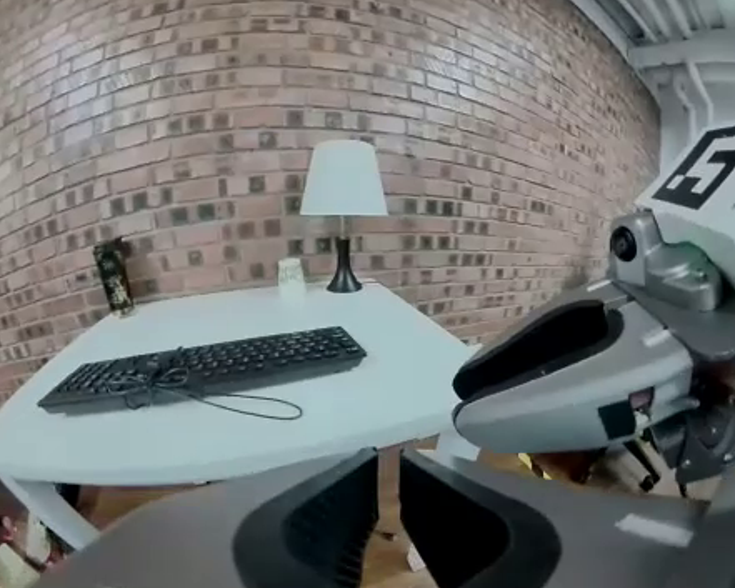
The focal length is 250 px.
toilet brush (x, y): not found
